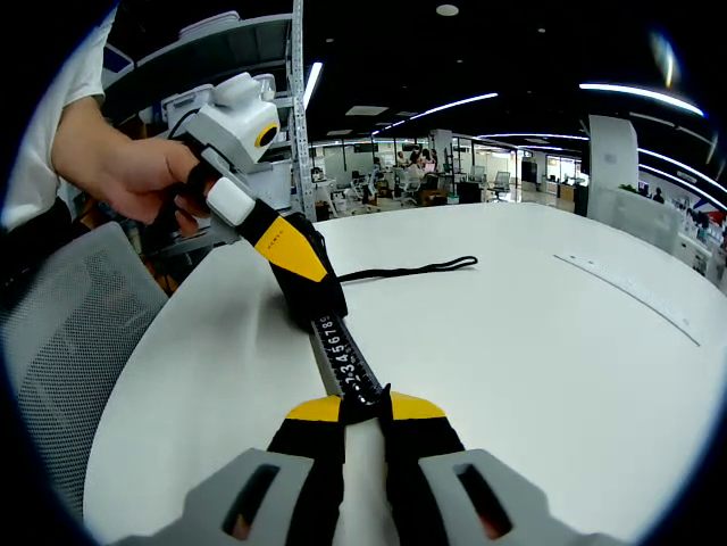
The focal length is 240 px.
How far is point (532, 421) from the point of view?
91mm

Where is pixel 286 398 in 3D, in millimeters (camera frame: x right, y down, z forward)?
(-50, 72, 129)

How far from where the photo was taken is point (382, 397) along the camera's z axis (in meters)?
0.110

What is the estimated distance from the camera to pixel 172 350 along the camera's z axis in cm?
16.5

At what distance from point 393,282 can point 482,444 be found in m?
0.187

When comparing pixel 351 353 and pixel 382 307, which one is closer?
pixel 351 353

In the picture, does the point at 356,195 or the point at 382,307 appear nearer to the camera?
the point at 382,307

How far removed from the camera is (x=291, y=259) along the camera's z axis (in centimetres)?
16.2

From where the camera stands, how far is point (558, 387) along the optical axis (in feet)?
0.345

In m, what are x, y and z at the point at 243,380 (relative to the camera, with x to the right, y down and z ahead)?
(-0.086, 0.070, 0.141)

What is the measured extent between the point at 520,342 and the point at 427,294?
10.3cm

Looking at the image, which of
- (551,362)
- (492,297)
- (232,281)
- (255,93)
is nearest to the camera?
(551,362)

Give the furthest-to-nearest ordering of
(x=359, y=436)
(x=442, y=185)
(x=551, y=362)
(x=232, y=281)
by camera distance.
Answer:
(x=442, y=185) → (x=232, y=281) → (x=551, y=362) → (x=359, y=436)

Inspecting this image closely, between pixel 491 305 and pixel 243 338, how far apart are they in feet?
0.730

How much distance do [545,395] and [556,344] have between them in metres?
0.055

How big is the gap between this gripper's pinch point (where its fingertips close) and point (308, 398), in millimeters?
41

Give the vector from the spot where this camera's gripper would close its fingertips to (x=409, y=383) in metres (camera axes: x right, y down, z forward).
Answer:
(0.021, 0.001, 0.009)

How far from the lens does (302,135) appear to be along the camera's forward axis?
850mm

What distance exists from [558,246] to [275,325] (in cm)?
45.2

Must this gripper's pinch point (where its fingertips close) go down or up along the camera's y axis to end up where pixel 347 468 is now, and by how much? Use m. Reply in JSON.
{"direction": "down", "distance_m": 0.027}

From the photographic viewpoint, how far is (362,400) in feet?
0.355

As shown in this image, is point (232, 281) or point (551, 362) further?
point (232, 281)

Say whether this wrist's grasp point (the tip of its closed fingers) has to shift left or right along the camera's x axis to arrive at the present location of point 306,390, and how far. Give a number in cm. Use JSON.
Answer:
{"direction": "left", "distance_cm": 4.2}

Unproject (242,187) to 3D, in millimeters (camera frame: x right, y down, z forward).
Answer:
(-89, -66, 145)

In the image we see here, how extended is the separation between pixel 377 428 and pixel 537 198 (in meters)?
6.018

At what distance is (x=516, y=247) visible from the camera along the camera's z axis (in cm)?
33.0

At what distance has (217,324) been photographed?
8.06 inches
